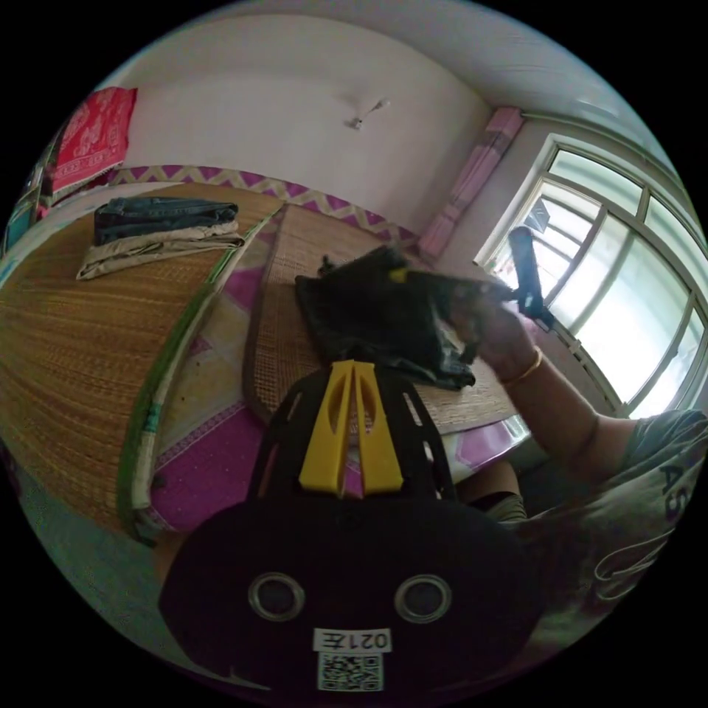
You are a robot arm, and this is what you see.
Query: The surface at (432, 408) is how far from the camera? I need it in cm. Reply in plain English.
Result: The distance from the camera to the surface at (432, 408) is 48.1 centimeters.
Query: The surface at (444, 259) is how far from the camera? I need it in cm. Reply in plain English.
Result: The distance from the camera to the surface at (444, 259) is 249.2 centimeters.
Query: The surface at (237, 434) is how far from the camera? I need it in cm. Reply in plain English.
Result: The distance from the camera to the surface at (237, 434) is 26.6 centimeters.
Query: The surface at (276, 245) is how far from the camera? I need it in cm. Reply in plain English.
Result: The distance from the camera to the surface at (276, 245) is 78.0 centimeters.
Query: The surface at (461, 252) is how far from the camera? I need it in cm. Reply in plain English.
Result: The distance from the camera to the surface at (461, 252) is 228.6 centimeters.
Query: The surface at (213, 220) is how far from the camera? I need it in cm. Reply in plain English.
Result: The distance from the camera to the surface at (213, 220) is 50.9 centimeters.
